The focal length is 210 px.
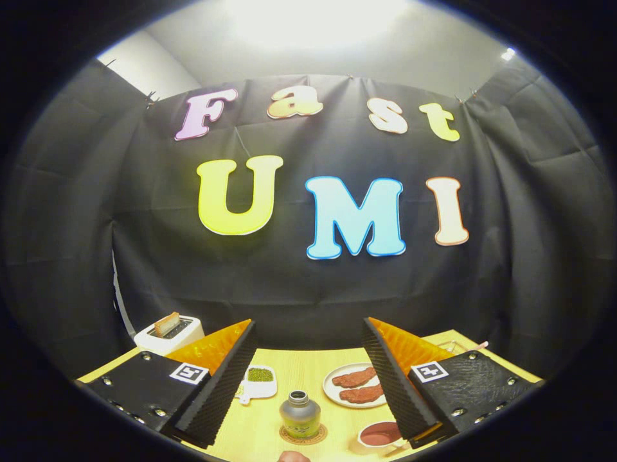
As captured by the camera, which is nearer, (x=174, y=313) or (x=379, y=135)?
(x=174, y=313)

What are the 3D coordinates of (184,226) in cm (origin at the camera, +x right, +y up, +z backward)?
(-41.4, 2.0, -61.6)

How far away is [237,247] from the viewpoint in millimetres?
617

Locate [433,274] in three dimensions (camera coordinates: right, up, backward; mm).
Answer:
(436, -169, -628)

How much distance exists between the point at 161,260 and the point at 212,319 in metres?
0.296

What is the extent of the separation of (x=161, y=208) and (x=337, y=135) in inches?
27.24

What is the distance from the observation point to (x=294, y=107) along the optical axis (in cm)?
68.9

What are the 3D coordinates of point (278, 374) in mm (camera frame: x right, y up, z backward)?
(-71, -380, -375)

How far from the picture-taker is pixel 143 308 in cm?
58.5

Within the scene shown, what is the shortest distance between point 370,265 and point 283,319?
0.332 m

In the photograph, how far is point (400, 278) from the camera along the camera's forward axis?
2.038ft

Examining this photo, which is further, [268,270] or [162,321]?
[268,270]

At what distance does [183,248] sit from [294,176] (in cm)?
45.4

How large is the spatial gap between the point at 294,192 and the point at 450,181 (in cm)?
61.0

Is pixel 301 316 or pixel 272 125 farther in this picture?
pixel 272 125

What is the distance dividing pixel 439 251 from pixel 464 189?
33.1 centimetres

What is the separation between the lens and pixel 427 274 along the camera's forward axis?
62.7 centimetres

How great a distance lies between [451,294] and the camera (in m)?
0.623

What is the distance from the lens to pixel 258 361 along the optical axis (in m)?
0.432

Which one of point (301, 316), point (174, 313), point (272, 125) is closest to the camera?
point (174, 313)

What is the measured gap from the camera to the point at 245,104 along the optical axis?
68.6 cm

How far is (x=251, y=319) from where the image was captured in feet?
1.954

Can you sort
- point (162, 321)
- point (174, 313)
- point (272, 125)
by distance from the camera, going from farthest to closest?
1. point (272, 125)
2. point (174, 313)
3. point (162, 321)
